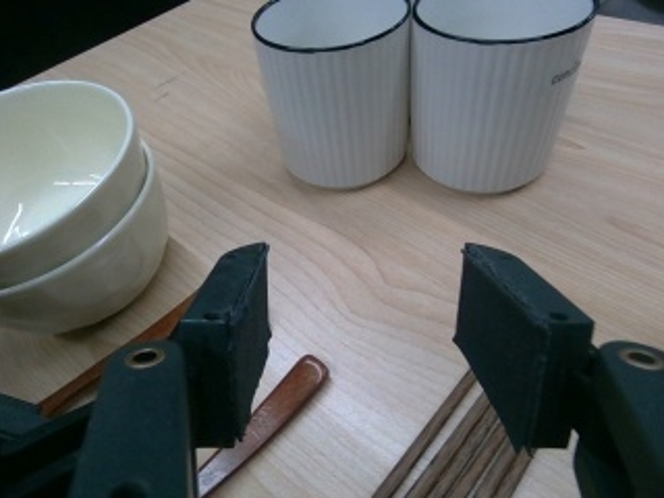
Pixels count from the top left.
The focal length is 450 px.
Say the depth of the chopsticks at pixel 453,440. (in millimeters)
Approximately 179 mm.

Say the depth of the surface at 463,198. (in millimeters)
Approximately 271 mm.

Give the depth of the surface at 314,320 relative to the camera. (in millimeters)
Approximately 228 mm.

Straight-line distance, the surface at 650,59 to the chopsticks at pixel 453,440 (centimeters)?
Approximately 33.9 cm.

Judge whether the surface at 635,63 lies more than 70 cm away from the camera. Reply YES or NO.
NO.

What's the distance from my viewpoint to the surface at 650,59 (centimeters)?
Approximately 34.5 cm.

